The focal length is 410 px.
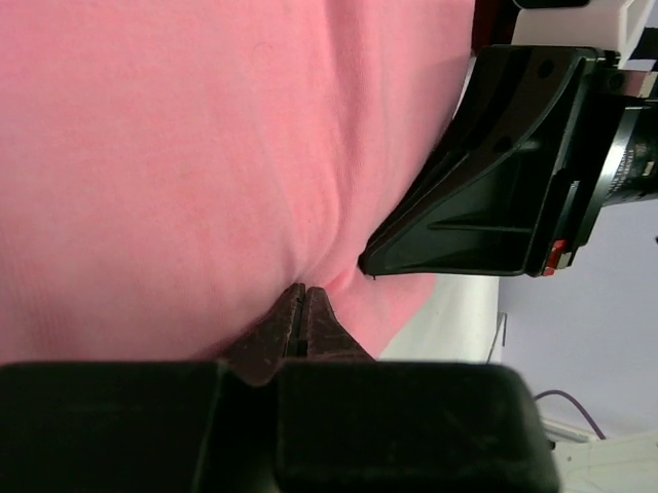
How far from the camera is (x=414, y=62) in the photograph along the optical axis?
0.513ft

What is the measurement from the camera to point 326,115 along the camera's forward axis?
0.442 ft

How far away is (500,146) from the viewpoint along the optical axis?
0.566 ft

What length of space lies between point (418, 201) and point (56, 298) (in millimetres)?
143

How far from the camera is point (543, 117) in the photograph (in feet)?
0.526

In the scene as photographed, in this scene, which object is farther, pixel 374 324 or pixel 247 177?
pixel 374 324

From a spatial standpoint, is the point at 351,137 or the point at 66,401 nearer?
the point at 66,401

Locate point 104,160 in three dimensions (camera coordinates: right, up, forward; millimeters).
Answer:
(-46, 19, 86)

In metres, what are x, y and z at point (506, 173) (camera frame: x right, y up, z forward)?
(0.084, 0.035, 0.182)

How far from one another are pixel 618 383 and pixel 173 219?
0.926 m

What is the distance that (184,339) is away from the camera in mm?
109

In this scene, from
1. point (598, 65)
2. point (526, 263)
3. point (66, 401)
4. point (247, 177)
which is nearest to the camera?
point (66, 401)

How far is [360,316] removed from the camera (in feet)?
0.566

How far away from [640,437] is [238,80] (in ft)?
1.782

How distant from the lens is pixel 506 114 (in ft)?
0.571

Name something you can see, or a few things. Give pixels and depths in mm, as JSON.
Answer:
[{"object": "pink cloth", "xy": [207, 154], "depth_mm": 104}]

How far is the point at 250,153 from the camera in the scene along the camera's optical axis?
114 mm

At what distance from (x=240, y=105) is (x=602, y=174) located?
0.155 metres
